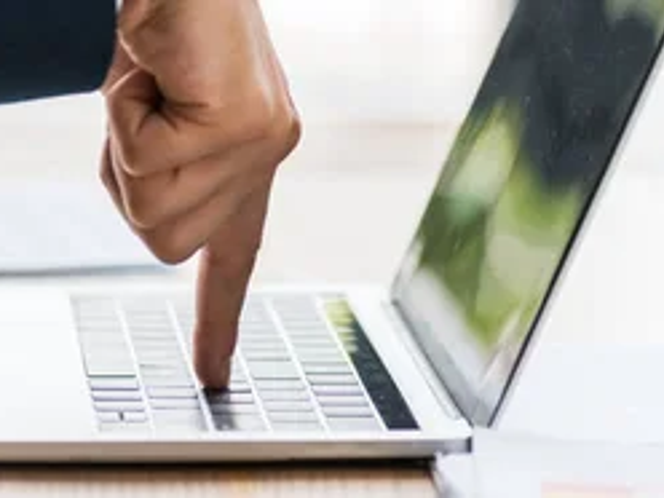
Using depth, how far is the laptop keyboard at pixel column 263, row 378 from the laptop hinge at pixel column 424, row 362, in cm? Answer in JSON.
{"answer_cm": 5.7}

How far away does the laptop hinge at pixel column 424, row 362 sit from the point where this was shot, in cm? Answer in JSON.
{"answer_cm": 110.1}

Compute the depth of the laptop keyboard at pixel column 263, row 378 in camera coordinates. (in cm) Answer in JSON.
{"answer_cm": 107.9}

